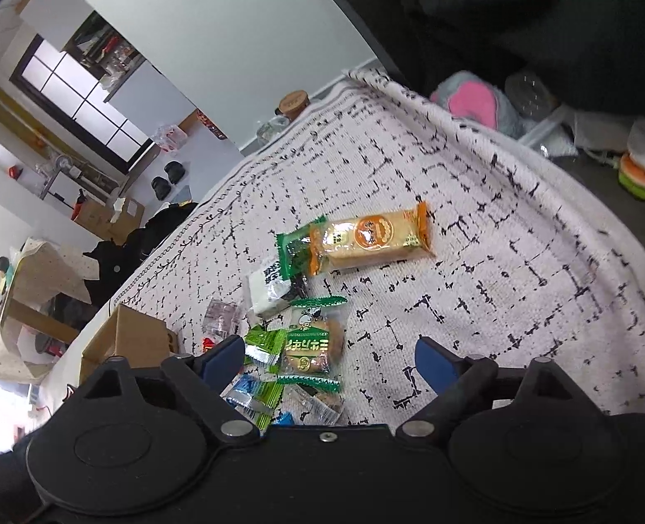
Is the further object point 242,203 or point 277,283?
point 242,203

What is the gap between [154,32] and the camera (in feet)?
2.627

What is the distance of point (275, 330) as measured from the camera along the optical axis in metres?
0.267

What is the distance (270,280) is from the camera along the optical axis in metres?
0.285

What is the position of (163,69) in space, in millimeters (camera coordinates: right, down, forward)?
(-643, -773, 940)

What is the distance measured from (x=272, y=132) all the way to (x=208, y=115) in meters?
0.322

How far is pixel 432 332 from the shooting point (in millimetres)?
208

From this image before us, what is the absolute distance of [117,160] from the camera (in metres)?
2.519

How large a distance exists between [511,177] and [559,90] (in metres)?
0.106

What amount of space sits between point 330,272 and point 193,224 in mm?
284

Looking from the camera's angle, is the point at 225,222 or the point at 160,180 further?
the point at 160,180

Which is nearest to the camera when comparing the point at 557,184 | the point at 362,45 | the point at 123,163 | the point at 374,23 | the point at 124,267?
the point at 557,184

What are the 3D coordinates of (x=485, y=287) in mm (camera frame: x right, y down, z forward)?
(111, 17, 190)

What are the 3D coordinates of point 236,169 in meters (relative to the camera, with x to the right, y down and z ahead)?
(-0.137, -0.147, 0.463)

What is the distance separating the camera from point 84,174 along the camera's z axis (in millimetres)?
2234

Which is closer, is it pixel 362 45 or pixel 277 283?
pixel 277 283

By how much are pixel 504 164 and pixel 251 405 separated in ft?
0.878

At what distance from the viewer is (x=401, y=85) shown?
265mm

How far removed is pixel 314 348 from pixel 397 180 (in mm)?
167

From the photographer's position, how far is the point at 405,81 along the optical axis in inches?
10.83

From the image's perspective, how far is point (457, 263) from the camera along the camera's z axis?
0.694 ft

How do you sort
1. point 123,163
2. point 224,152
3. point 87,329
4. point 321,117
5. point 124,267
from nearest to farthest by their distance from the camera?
point 321,117 < point 87,329 < point 124,267 < point 224,152 < point 123,163

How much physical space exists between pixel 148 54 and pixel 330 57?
767 millimetres
